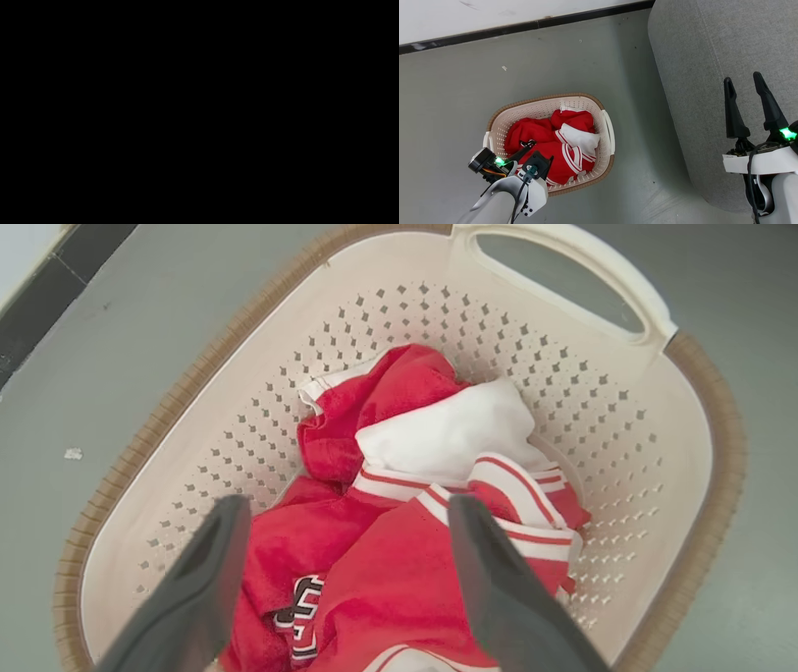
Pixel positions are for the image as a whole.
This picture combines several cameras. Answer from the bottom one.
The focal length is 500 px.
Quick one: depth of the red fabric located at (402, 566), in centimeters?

25.7 centimetres

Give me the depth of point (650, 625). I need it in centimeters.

19.7 centimetres

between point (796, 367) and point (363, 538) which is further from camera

point (796, 367)

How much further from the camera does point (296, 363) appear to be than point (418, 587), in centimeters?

4.5 centimetres

